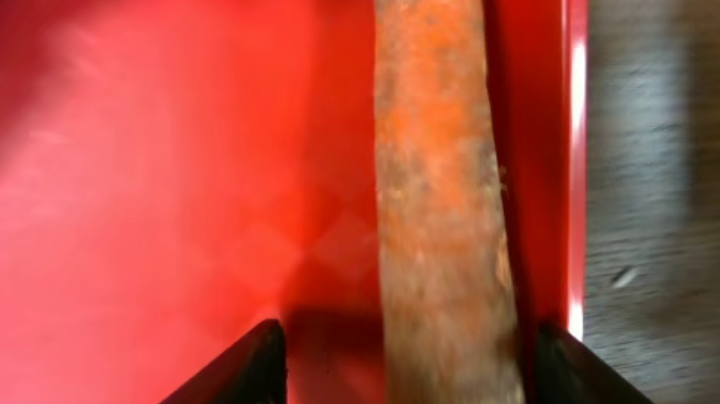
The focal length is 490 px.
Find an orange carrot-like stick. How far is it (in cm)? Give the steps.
Location: (456, 394)
Opposite edges: (377, 177), (496, 170)
Size in pixels = √((496 − 377)² + (177 − 170)²) = 119 px
Real size ≈ 2.2 cm
Depth = focal length × real size ÷ size in pixels = 490 × 2.2 ÷ 119 = 9.1 cm
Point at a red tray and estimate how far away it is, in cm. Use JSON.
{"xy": [154, 188], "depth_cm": 9.4}
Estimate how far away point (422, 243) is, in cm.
8.5
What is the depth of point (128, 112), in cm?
9.2
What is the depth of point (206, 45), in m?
0.093
